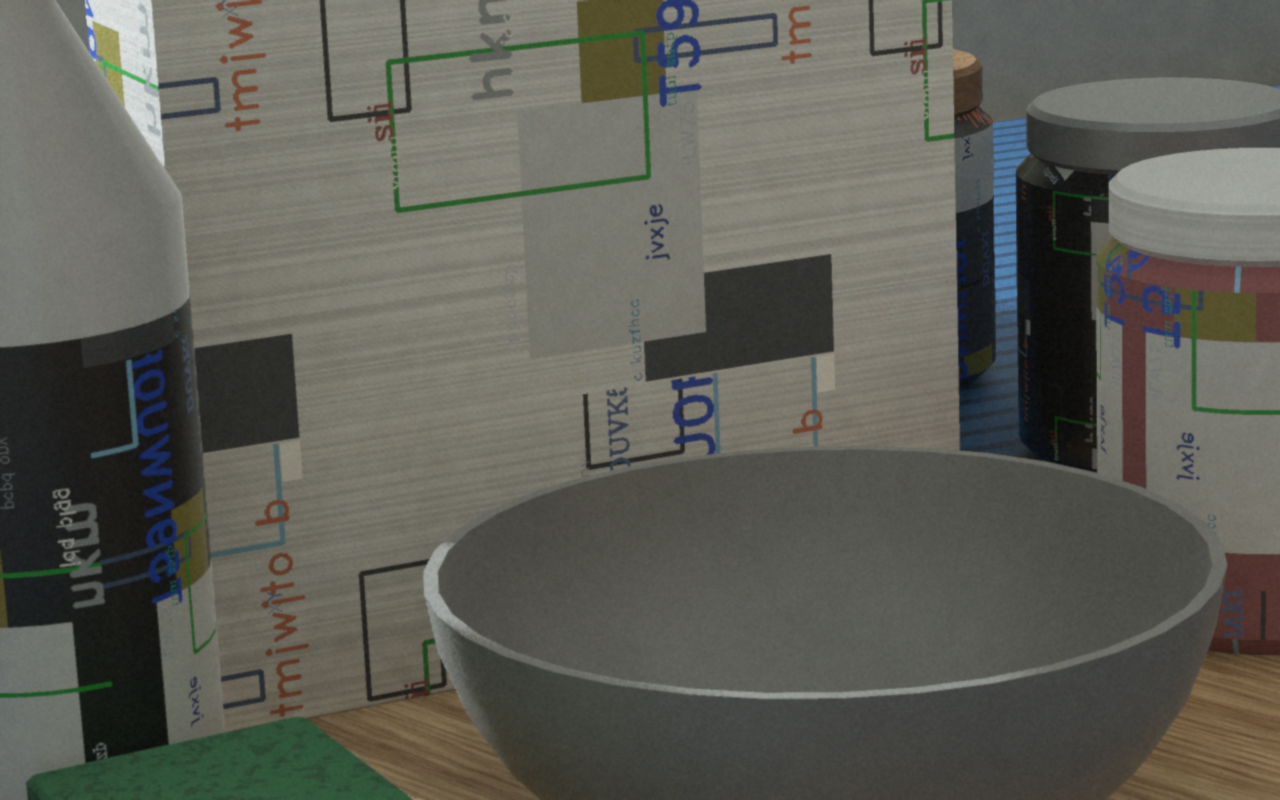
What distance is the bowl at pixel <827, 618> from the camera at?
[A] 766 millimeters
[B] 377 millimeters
A
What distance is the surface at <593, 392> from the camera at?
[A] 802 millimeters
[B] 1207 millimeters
A
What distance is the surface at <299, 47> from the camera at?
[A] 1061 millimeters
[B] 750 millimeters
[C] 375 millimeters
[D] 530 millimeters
B
